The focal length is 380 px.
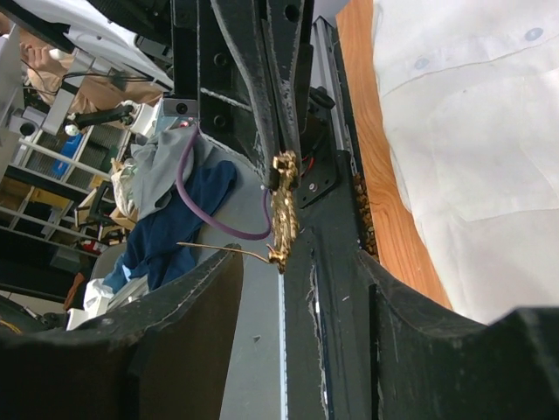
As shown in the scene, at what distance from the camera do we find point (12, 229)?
431.8 cm

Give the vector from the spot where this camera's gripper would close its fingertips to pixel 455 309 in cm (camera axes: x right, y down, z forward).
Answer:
(10.2, 4.4, 7.2)

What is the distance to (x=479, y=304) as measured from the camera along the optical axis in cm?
21.3

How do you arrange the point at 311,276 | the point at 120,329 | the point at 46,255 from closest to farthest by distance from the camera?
the point at 120,329 → the point at 311,276 → the point at 46,255

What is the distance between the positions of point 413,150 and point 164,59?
0.22 meters

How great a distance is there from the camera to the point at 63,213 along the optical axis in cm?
434.0

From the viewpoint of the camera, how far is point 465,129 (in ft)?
0.87

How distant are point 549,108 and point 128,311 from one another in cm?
28.5

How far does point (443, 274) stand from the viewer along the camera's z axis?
23.4 cm

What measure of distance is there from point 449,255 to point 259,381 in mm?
278

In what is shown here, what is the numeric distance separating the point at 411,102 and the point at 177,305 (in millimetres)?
278

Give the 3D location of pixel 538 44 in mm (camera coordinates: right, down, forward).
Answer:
(197, -126, 266)

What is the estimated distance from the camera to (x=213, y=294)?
107 mm

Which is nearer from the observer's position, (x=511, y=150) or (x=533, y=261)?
(x=533, y=261)

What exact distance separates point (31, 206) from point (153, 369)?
497.9 cm

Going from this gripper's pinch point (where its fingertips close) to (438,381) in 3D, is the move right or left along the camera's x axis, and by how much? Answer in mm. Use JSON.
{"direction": "right", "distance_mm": 17}

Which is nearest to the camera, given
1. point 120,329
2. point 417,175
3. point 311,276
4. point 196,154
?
point 120,329

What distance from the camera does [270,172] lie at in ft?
0.46

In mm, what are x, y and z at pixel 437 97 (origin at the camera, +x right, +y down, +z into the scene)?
(128, -91, 292)

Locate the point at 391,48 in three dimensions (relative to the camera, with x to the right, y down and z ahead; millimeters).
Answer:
(109, -156, 352)

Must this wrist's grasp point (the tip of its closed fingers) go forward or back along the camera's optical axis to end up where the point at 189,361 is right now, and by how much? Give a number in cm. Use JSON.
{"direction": "back", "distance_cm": 6.2}

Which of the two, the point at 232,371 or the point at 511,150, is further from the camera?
the point at 232,371

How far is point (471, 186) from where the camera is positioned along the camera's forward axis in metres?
0.24

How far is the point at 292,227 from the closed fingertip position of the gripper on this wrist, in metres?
0.02

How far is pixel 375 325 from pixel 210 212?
0.63m

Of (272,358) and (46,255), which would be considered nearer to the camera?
(272,358)

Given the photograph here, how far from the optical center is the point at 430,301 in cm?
8.8
